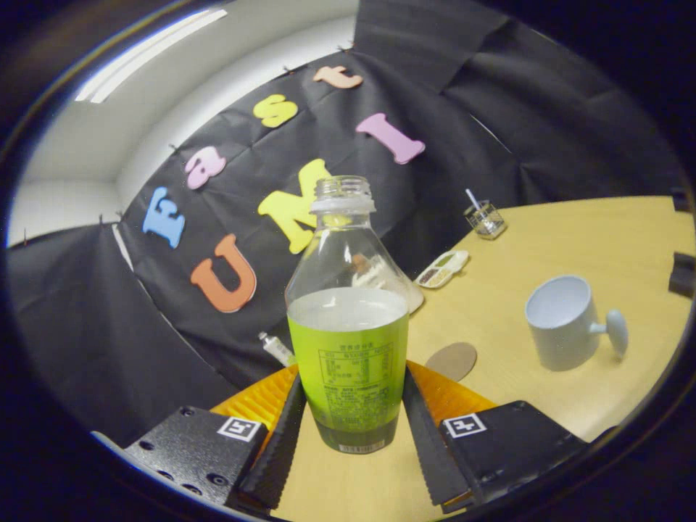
Estimate depth: pixel (455, 386). -> about 9.5 cm
Estimate depth: pixel (200, 214). -> about 90.4 cm
Estimate depth: pixel (254, 281). -> about 88.7 cm
Estimate depth: pixel (170, 328). -> about 77.3 cm
Estimate depth: pixel (234, 222). -> about 90.0 cm
Estimate depth: pixel (284, 211). -> about 88.5 cm
